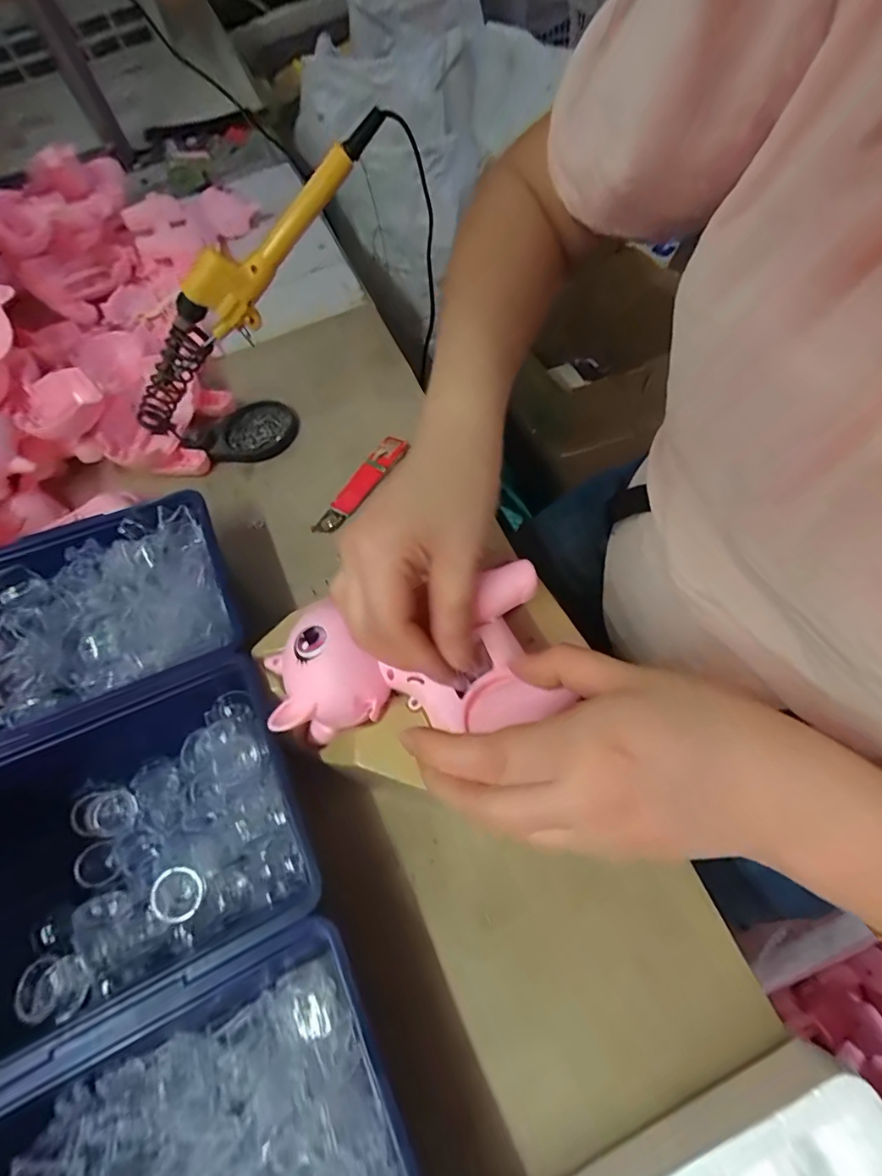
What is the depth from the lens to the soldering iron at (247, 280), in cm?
35.5
